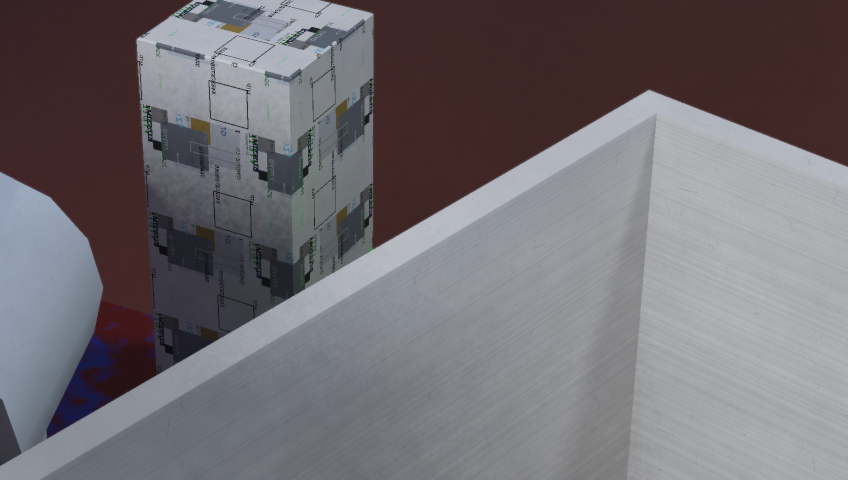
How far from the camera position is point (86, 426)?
1.982 ft

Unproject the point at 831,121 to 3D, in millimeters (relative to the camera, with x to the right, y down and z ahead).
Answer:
(536, -156, 2814)

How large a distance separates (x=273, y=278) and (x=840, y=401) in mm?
253

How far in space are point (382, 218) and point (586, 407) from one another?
1783 mm

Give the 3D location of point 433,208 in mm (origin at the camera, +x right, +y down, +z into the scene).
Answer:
(12, -38, 2608)

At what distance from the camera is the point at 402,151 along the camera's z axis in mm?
2727

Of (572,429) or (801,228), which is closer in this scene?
(801,228)

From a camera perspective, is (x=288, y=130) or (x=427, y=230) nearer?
(x=427, y=230)

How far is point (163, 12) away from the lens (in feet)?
10.049

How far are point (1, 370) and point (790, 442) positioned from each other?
0.287 meters

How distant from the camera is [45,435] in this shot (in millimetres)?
802

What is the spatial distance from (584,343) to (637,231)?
0.150 feet

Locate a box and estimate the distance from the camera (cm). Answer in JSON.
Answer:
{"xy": [252, 159], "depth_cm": 87.1}

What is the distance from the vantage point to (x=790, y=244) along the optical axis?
2.466ft

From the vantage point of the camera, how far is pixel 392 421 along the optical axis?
0.708 m

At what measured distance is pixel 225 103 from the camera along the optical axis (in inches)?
34.01

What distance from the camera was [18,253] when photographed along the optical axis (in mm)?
762

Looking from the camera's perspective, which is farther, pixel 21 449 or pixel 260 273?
pixel 260 273
